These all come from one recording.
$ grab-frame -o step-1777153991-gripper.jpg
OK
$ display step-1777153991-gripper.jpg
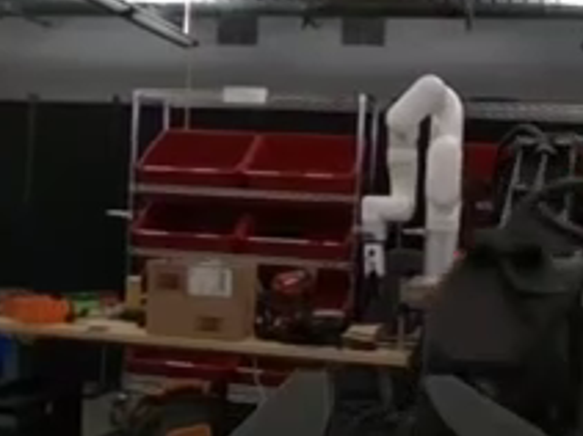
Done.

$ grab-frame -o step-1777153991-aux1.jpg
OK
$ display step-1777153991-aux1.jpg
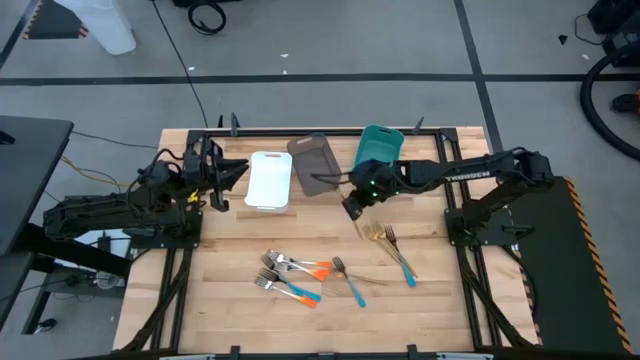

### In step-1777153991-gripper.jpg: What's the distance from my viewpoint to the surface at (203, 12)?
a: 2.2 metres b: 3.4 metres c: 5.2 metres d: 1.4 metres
c

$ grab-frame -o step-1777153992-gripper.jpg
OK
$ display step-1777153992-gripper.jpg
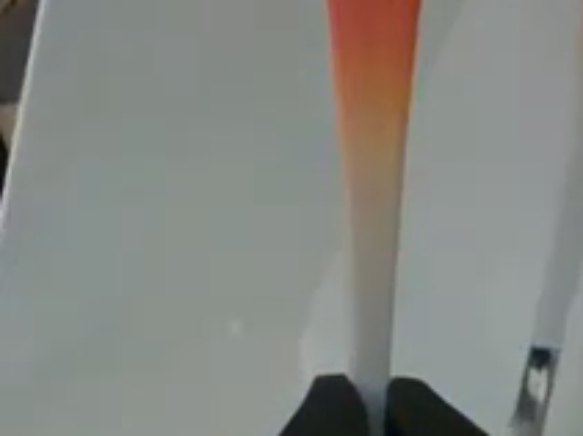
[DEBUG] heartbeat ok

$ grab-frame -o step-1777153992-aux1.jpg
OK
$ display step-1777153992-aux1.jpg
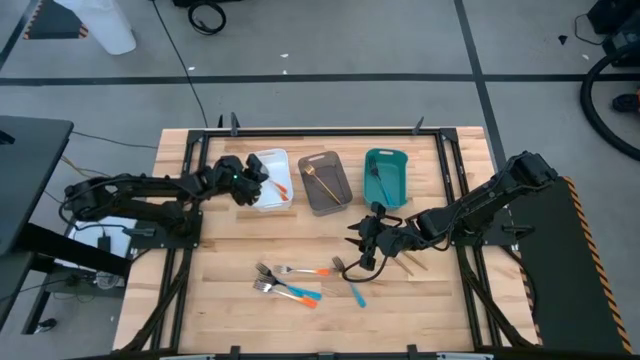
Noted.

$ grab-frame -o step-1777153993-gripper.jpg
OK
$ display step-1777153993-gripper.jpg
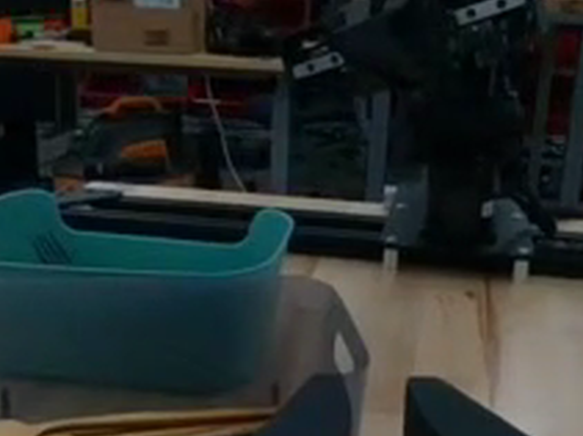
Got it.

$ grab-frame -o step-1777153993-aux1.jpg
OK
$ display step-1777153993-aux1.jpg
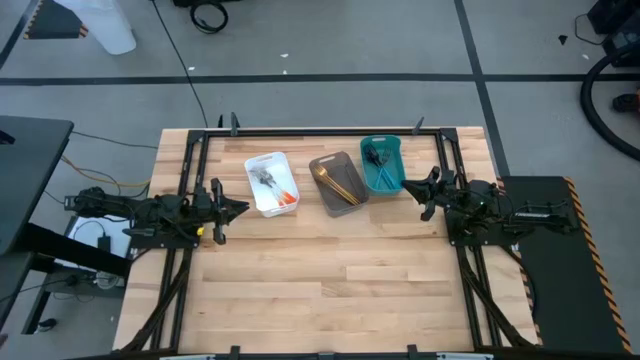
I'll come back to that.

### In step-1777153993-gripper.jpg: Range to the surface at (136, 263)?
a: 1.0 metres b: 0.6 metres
b

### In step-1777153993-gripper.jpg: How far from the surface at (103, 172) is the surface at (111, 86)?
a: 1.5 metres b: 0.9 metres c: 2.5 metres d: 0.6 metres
b

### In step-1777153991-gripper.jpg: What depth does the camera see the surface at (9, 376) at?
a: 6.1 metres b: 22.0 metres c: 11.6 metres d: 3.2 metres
d

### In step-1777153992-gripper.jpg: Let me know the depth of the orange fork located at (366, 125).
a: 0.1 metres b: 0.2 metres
a

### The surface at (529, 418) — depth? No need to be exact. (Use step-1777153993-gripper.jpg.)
0.5 metres

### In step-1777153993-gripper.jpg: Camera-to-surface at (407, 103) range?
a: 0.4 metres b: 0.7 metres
b

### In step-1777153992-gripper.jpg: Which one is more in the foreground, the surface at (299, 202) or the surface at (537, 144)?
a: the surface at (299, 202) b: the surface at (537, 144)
b

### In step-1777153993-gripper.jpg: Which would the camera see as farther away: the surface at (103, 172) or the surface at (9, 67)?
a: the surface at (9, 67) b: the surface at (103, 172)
a

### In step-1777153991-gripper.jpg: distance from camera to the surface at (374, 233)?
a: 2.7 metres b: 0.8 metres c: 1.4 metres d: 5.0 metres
a

